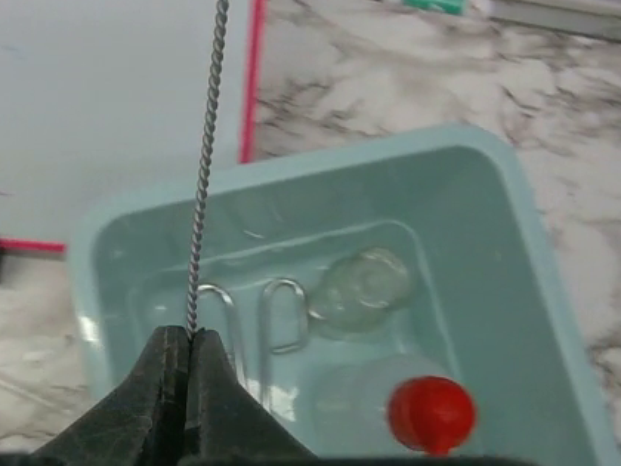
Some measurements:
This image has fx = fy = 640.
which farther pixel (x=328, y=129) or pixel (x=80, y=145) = pixel (x=328, y=129)
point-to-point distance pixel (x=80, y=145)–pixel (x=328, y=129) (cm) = 18.6
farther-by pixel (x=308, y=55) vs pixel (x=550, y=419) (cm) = 16.3
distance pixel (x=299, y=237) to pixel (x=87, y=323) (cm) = 16.0
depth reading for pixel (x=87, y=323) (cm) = 26.1
